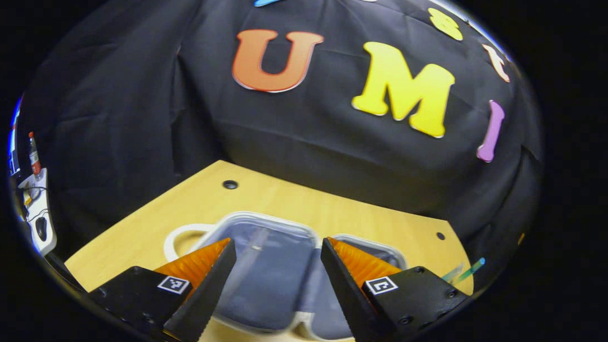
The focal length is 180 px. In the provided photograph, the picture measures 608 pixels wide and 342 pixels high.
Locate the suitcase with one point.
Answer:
(262, 265)

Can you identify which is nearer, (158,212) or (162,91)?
(158,212)

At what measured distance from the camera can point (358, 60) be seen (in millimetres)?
436

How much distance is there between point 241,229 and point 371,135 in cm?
46.7

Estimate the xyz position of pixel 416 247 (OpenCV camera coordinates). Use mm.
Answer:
(373, 279, 439)

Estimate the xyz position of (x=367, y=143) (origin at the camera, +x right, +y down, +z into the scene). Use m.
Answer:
(0.203, -0.099, 0.532)

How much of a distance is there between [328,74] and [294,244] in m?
0.531

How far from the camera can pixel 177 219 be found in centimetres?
32.1

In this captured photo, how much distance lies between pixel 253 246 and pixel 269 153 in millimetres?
394

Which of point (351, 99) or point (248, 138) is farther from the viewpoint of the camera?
point (248, 138)

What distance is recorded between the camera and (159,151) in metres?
0.539

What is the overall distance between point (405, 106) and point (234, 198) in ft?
2.000

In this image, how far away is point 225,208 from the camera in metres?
0.417

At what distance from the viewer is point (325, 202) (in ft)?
1.919

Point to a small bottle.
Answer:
[34,156]

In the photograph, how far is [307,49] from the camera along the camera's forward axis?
0.448 metres

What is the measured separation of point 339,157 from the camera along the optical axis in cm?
56.9

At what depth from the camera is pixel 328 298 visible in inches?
9.67
